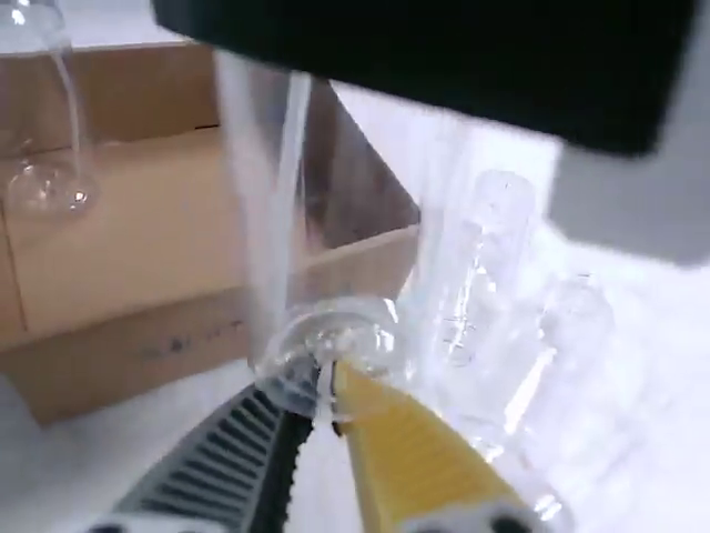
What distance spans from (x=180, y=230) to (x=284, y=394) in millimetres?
166

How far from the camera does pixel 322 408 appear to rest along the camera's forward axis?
0.368 feet

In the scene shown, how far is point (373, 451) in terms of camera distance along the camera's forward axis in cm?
9.7

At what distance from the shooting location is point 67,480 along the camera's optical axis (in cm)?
17.4

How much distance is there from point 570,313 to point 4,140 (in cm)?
28.4

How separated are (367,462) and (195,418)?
122 millimetres

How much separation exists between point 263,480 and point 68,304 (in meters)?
0.17

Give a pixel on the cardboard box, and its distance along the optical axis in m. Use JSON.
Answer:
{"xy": [134, 334], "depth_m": 0.169}

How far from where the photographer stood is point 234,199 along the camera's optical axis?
0.27 metres

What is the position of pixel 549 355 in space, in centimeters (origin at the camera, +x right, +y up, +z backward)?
(9.7, -4.4, -25.2)

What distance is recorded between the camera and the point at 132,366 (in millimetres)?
181

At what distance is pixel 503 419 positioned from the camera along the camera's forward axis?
22.4 cm

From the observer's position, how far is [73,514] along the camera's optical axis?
168 mm

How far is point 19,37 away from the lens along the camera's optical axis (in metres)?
0.18

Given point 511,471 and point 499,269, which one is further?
point 499,269

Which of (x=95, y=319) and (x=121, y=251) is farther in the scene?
(x=121, y=251)

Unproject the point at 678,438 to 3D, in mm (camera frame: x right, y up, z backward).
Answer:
(152, -80, -237)

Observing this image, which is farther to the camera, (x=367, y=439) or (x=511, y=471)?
(x=511, y=471)
